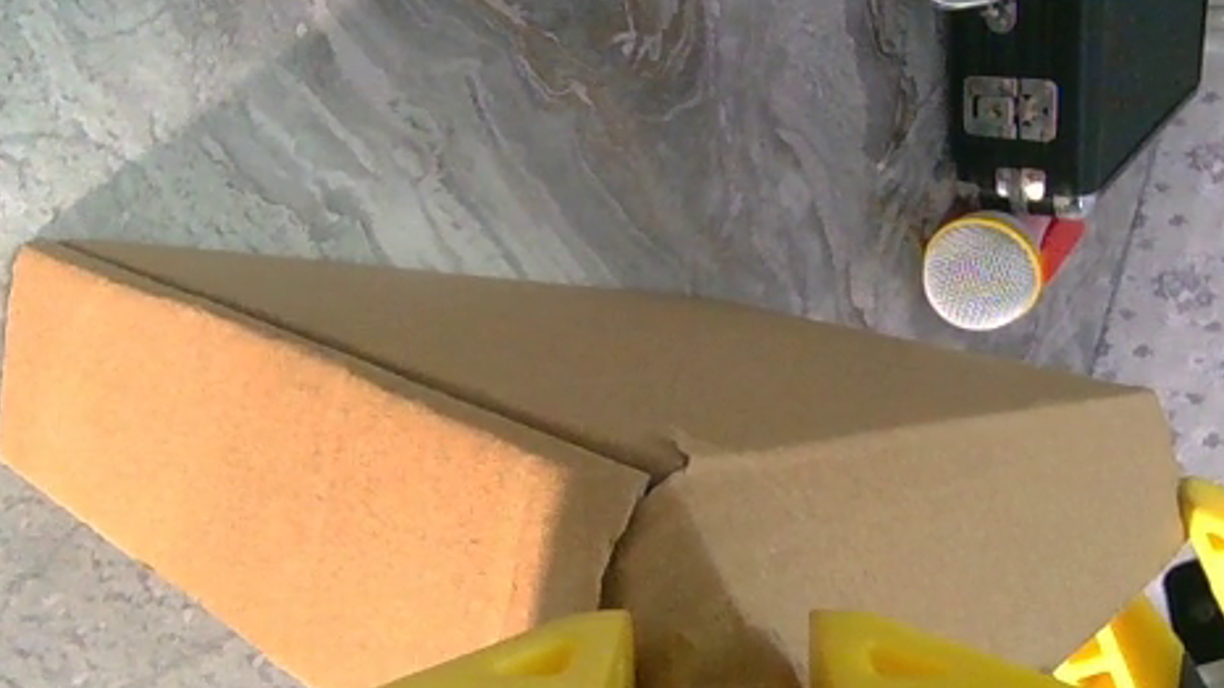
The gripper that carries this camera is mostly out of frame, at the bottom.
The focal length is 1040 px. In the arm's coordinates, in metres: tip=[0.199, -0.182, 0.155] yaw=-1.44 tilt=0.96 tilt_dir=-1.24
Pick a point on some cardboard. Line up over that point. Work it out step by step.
Cardboard: pixel (390, 471)
Spot straight below the gripper: (466, 552)
Error right in the picture ≈ 0.001 m
Error up in the picture ≈ 0.006 m
Picture right, in the arm's axes = (cos(yaw), sin(yaw)) = (cos(-1.44), sin(-1.44)) = (0.130, -0.991)
Picture up, in the arm's axes = (-sin(yaw), cos(yaw)) = (0.991, 0.130)
Move = error right × picture right + error up × picture up = 0.001 × (0.130, -0.991) + 0.006 × (0.991, 0.130) = (0.006, 0.000) m
Target = tip + move = (0.199, -0.182) + (0.006, 0.000) = (0.205, -0.182) m
Distance to move = √(0.006² + 0.000²) = 0.006 m
Lined up to begin with (within 0.02 m)? 0.006 < 0.02, so yes
